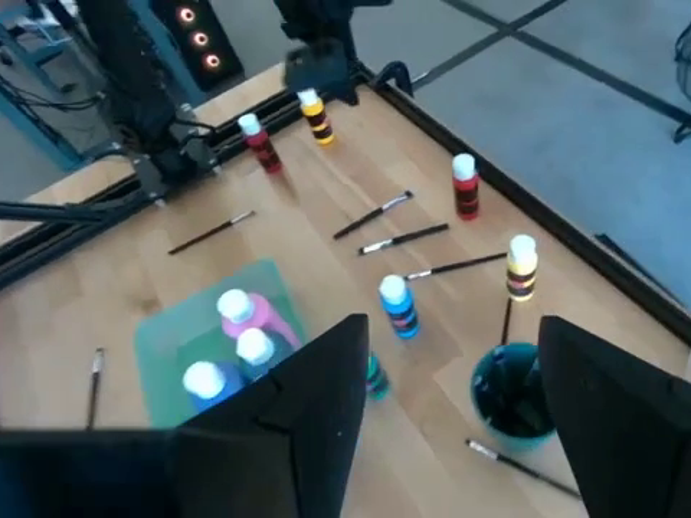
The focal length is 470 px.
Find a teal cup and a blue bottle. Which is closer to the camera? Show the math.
Teal cup: at (508, 396), depth ≈ 43.3 cm
Blue bottle: at (396, 297), depth ≈ 49.7 cm
Depths: 43.3 < 49.7
Closer: teal cup
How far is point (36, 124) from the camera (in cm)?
167.4
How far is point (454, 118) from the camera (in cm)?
202.1
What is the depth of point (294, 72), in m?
0.40
